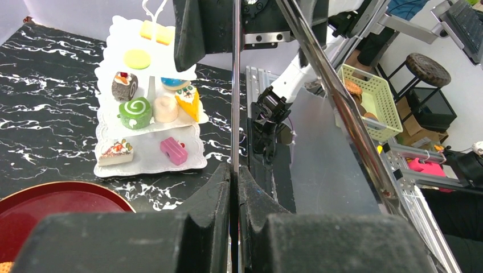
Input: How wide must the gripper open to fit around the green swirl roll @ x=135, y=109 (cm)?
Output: I'd estimate 5.7 cm.
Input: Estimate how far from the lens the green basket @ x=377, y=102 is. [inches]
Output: Roughly 38.3 in.
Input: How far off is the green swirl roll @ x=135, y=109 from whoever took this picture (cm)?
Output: Estimated at 46.1 cm.
